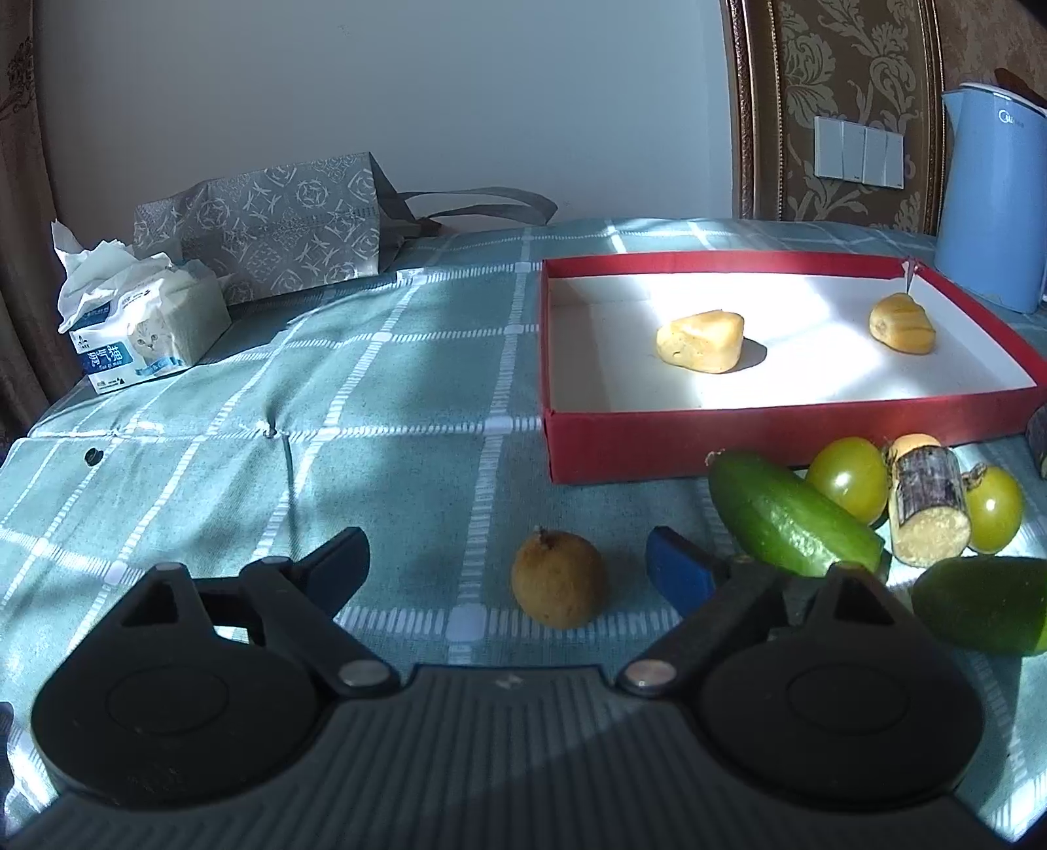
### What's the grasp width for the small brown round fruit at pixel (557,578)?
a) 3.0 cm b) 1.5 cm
a

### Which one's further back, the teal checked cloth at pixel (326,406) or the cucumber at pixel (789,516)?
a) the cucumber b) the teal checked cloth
b

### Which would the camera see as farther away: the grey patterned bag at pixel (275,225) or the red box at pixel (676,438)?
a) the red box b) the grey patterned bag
b

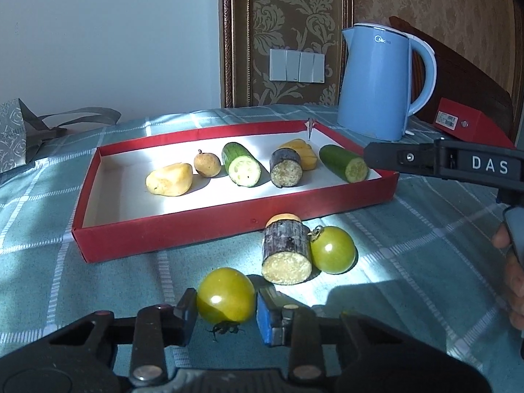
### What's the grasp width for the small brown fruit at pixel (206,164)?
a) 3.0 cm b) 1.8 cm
a

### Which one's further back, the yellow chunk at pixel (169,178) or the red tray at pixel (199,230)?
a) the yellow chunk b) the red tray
a

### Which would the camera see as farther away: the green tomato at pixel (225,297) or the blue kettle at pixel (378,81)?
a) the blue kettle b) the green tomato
a

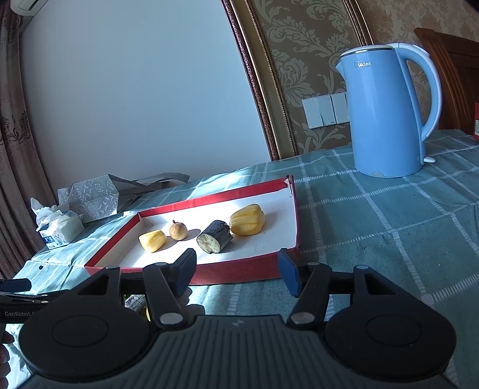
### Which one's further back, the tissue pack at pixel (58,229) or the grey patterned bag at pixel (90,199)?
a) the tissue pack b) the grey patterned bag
b

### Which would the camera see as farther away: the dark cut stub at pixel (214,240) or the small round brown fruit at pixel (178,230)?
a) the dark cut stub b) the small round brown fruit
b

